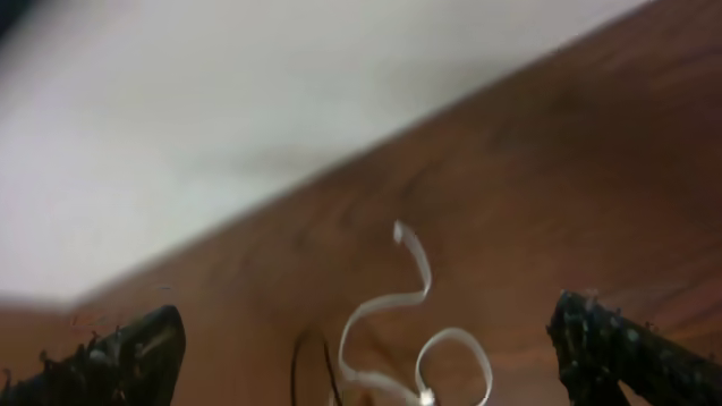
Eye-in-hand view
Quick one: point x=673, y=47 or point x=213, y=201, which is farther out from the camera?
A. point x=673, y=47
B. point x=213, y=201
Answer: B
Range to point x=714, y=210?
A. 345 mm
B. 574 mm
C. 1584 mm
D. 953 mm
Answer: A
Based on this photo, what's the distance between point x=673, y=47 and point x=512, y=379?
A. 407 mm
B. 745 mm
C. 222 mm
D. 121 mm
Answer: A
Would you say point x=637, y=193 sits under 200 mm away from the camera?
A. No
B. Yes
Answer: A
